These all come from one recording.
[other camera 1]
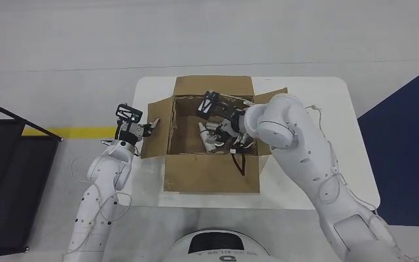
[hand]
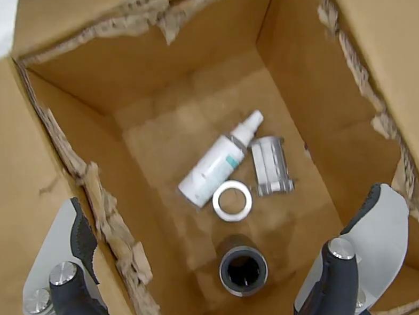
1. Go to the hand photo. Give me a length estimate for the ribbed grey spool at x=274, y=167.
About 67 millimetres
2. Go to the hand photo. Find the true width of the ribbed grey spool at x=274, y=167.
About 38 millimetres
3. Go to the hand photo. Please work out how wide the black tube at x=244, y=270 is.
About 51 millimetres
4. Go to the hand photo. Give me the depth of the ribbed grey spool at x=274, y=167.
About 297 millimetres
